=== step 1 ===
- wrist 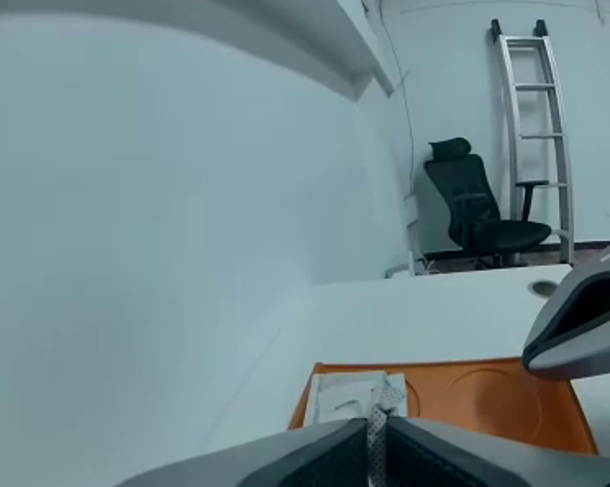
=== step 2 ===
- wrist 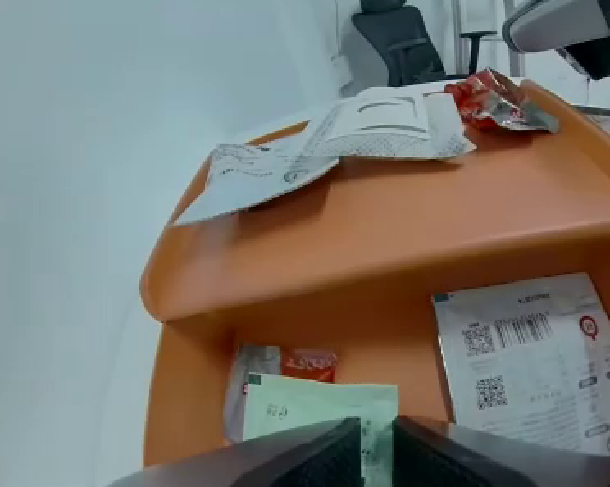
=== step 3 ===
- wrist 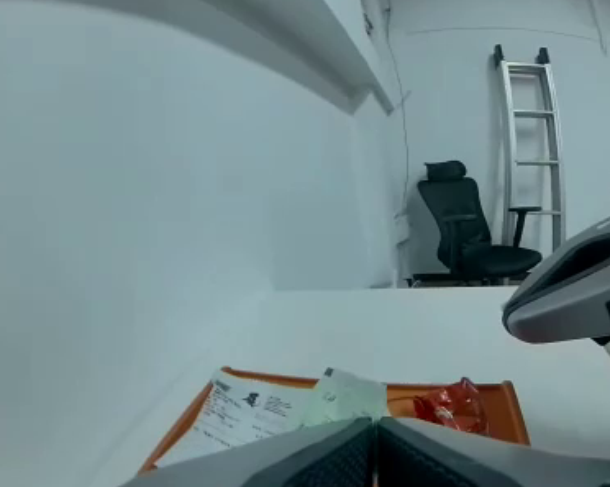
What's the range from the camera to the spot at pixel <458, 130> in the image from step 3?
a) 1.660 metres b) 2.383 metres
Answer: a
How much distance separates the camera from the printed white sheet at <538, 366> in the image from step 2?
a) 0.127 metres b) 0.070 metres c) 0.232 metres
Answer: b
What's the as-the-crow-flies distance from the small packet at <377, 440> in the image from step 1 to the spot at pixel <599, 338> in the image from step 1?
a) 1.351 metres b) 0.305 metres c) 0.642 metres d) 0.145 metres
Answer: d
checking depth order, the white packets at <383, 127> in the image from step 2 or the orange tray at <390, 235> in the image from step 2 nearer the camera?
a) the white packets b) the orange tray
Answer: b
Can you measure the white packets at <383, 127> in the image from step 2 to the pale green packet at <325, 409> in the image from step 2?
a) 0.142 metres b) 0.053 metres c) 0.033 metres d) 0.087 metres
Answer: a
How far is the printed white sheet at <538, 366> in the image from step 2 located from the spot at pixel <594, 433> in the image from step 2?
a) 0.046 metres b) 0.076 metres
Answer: a
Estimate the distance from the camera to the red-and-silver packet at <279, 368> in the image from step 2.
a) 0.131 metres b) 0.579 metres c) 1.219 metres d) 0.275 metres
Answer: a
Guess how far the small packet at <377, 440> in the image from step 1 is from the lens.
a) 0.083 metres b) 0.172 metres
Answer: a
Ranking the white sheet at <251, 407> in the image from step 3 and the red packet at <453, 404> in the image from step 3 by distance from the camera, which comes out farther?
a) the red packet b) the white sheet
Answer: b
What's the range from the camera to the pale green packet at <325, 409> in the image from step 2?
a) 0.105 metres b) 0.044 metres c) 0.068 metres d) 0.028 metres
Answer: a
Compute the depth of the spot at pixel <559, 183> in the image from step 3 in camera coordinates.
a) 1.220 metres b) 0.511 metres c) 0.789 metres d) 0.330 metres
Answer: a
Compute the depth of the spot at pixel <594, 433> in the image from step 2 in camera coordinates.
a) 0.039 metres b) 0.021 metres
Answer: a
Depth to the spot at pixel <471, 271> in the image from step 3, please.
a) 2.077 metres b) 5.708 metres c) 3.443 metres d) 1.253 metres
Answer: d
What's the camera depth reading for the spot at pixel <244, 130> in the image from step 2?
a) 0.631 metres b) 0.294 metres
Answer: a
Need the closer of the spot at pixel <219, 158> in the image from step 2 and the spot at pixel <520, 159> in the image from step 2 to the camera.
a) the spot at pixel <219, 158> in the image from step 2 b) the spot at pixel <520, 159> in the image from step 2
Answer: b
